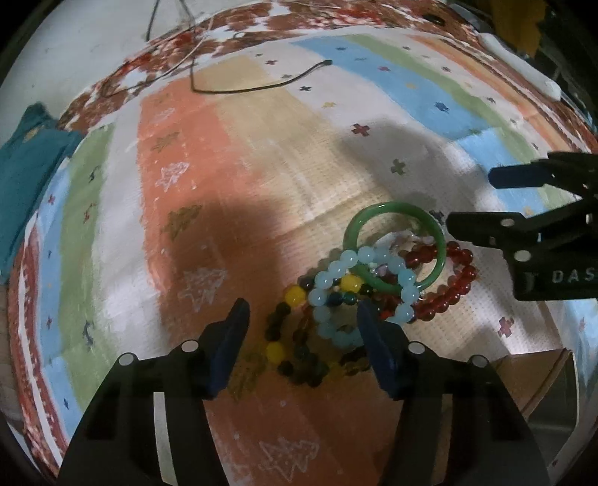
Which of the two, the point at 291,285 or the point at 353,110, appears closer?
the point at 291,285

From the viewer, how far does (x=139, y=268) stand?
15.9cm

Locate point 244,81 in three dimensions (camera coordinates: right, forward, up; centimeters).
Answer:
(-8.4, 26.2, 23.8)

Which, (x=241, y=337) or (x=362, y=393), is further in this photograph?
(x=362, y=393)

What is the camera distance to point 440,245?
14.5 centimetres

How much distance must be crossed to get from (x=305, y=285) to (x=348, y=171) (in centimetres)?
10.3

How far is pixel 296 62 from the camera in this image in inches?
11.01

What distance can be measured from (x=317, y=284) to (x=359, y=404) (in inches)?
3.34

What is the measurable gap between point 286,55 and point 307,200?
318 millimetres

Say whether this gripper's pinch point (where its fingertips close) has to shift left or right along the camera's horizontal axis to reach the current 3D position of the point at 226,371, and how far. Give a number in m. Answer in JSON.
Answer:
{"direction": "left", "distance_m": 0.030}

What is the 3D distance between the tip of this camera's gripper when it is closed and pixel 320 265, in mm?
37

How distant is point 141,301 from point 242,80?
12.37 inches

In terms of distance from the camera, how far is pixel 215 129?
0.222 meters

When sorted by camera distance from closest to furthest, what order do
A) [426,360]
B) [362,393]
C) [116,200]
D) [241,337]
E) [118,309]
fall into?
1. [426,360]
2. [241,337]
3. [362,393]
4. [118,309]
5. [116,200]

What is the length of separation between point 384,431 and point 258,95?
0.358m

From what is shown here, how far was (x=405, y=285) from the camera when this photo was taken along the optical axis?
0.425 ft

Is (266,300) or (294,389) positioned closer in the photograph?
(294,389)

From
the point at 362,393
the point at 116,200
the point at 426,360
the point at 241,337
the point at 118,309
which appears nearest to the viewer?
the point at 426,360

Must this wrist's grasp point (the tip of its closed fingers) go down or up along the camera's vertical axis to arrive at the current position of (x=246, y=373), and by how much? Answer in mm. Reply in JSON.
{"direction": "down", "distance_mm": 46}

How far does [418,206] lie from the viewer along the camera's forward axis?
0.557 ft

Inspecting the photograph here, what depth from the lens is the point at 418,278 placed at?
0.489 feet

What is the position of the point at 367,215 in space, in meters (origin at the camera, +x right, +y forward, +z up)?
(0.049, 0.169, 0.024)

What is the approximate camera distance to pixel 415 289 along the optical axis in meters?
0.126

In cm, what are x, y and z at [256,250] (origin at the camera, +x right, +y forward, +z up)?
(-3.3, 16.5, -0.3)

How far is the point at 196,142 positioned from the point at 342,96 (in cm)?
17.9

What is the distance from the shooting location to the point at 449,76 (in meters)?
0.272

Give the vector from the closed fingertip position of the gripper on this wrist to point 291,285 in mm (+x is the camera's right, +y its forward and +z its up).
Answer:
(-8, 23, 9)
